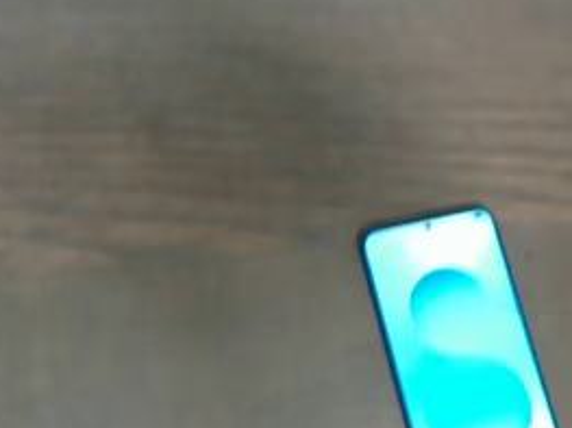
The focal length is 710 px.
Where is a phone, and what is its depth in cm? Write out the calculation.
Pixel: (470, 387)
Edges: (396, 385), (531, 349)
Apparent size = √((531 - 396)² + (385 - 349)²) = 140 px
Physical size ≈ 7.3 cm
Distance = focal length × physical size / apparent size = 710 × 7.3 / 140 = 37.0 cm
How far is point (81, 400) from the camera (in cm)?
33.0
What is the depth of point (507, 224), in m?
0.393
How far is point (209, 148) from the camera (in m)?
0.373
